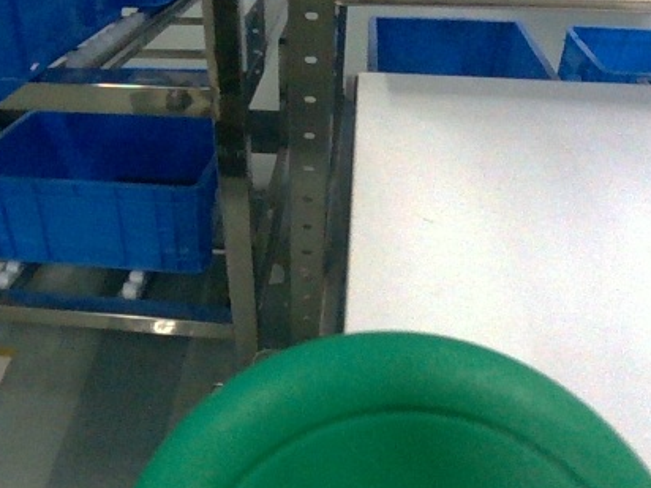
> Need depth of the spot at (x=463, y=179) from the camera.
I'd estimate 49.0 centimeters.
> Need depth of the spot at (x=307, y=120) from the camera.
I'd estimate 78.1 centimeters.
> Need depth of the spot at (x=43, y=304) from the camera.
I'd estimate 101.8 centimeters.
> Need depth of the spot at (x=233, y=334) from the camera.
I'd estimate 101.5 centimeters.
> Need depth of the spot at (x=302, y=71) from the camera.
I'd estimate 72.7 centimeters.
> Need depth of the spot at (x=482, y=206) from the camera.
I'd estimate 46.6 centimeters.
